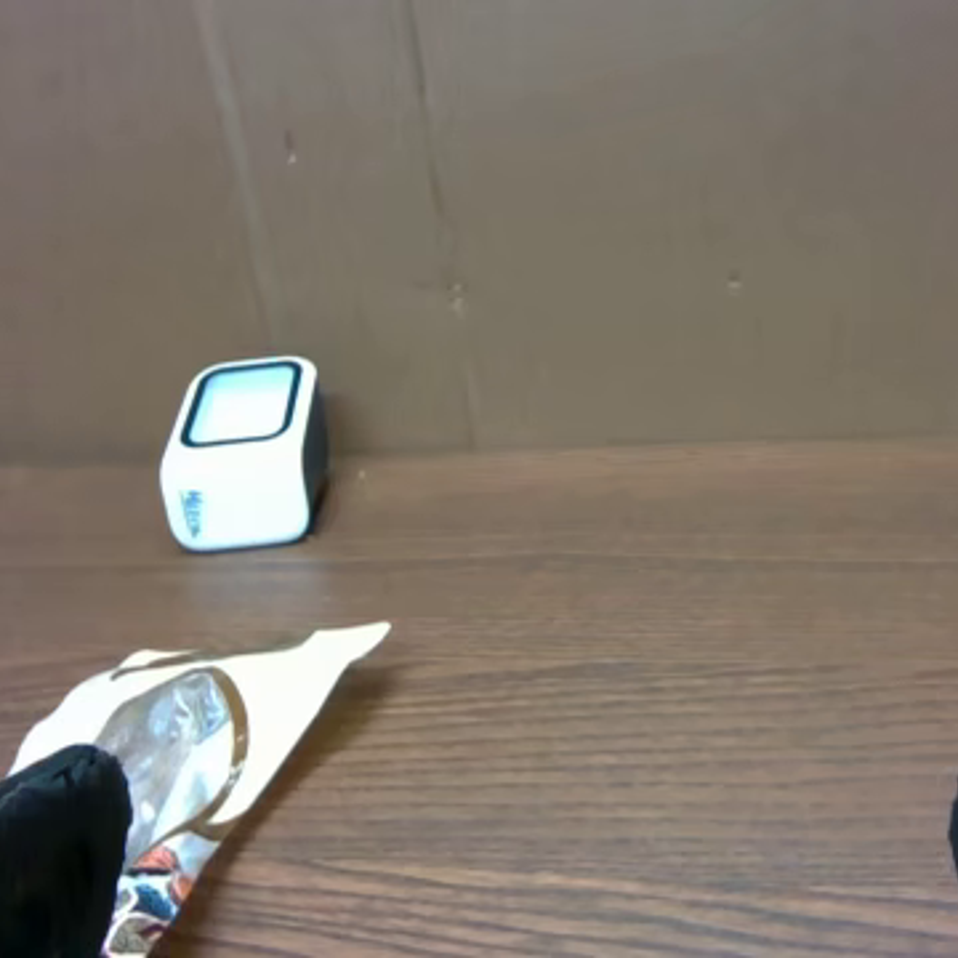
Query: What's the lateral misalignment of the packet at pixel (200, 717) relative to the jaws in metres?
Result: left by 0.14 m
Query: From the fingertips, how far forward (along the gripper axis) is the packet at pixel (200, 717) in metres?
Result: about 0.19 m
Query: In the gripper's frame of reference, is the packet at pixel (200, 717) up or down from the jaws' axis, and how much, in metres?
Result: down by 0.15 m
